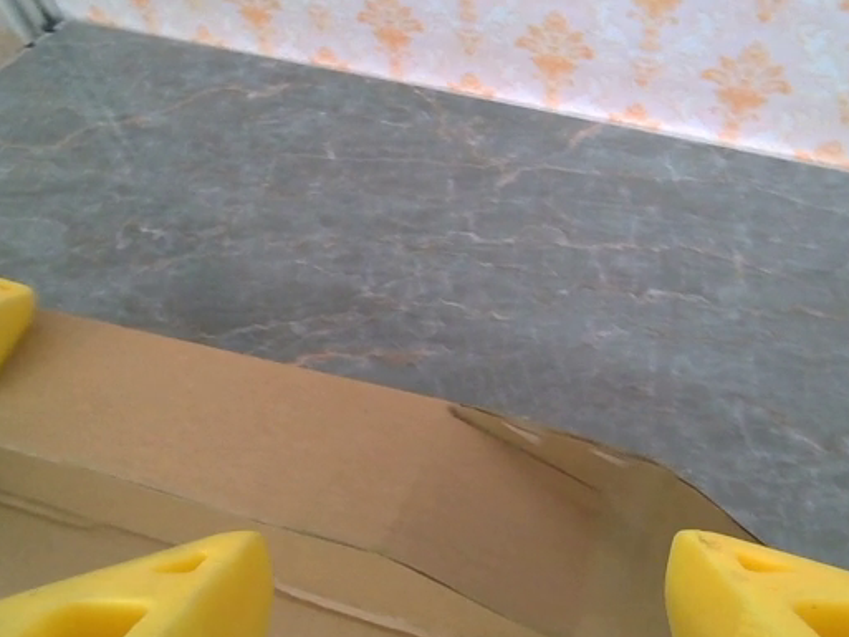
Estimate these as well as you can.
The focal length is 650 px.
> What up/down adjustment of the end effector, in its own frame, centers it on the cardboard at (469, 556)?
Down 5.1 cm
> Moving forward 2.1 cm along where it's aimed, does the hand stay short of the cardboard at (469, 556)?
Yes
